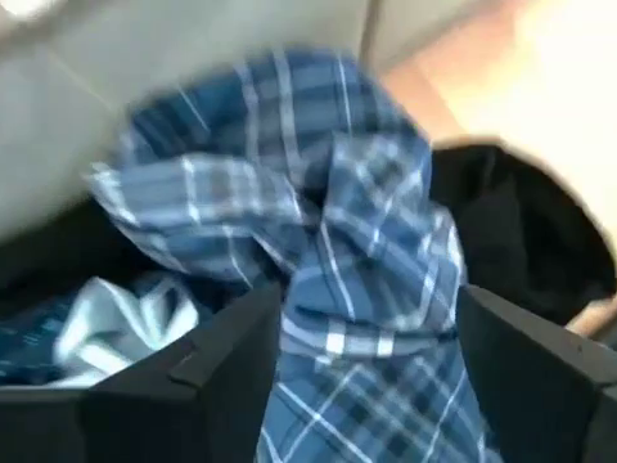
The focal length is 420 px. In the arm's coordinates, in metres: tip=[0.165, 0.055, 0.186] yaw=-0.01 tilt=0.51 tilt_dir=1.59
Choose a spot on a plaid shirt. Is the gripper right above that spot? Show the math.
Plaid shirt: at (348, 232)
Spot straight below the gripper: (365, 301)
Gap right in the image ≈ -0.006 m
Gap up in the image ≈ 0.026 m
Image right, in the arm's axes = (cos(yaw), sin(yaw)) = (cos(-0.01), sin(-0.01)) = (1.000, -0.010)
Image up, in the arm's axes = (-sin(yaw), cos(yaw)) = (0.010, 1.000)
Move = gap right · image right + gap up · image up = -0.006 · (1.000, -0.010) + 0.026 · (0.010, 1.000) = (-0.006, 0.026) m
Target = tip + move = (0.165, 0.055) + (-0.006, 0.026) = (0.159, 0.081) m
Distance to move = √((-0.006)² + 0.026²) = 0.027 m
Lined up (within 0.02 m)? 0.027 ≥ 0.02, so no
